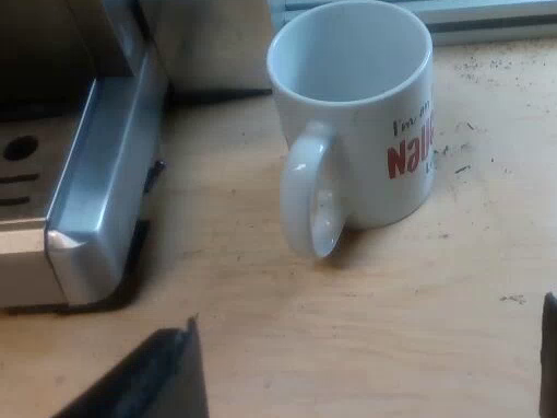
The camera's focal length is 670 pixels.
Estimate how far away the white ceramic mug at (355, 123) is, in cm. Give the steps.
Physical span ~ 12.4 cm
Opposite edges: (345, 1), (365, 228)
Span in the image = sqrt((365 - 345)**2 + (228 - 1)**2) = 228 px
Distance = focal length * physical span / span in the image = 670 * 12.4 / 228 = 36.4 cm
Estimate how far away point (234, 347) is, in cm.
34.9
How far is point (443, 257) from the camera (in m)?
0.37
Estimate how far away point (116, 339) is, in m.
0.36
